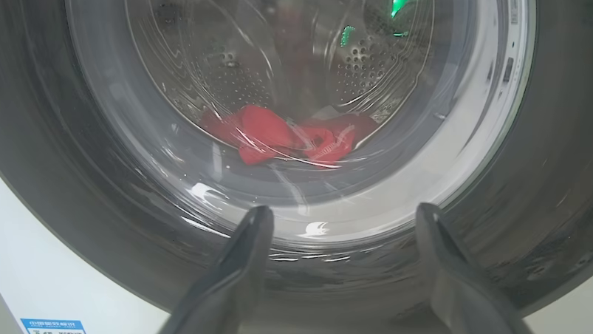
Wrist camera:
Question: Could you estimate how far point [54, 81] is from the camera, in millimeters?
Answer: The depth is 300 mm.

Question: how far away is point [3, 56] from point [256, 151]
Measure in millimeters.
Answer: They're about 218 mm apart.

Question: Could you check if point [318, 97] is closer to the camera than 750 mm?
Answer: yes

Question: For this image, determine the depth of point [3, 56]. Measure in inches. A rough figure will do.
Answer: 11 in or so.

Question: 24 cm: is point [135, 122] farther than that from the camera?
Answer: yes

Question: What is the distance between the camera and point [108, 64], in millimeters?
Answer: I'd estimate 323 mm.

